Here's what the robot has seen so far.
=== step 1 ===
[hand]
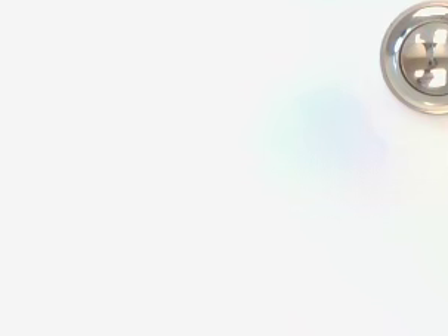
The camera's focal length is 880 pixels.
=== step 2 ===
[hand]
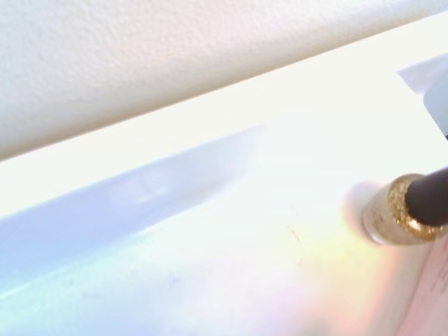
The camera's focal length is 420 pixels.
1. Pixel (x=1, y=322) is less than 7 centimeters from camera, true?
No.
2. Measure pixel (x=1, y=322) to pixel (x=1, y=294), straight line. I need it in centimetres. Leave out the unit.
1.0
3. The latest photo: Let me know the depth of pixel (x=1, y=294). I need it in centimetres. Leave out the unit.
16.3
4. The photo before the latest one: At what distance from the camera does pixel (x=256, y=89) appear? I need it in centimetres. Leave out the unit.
48.7
